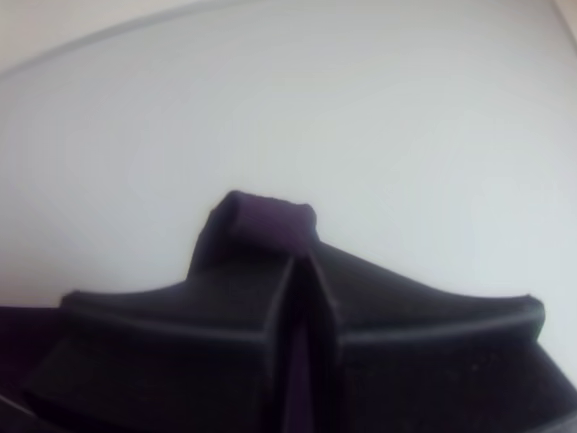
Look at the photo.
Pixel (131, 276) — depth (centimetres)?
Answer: 59 cm.
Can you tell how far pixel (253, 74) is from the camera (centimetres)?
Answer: 63 cm.
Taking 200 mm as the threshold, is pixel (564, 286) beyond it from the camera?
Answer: Yep.
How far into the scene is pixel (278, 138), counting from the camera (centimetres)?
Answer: 60 cm.
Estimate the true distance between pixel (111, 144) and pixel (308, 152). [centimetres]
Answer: 42 cm.
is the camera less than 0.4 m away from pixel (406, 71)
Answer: Nope.
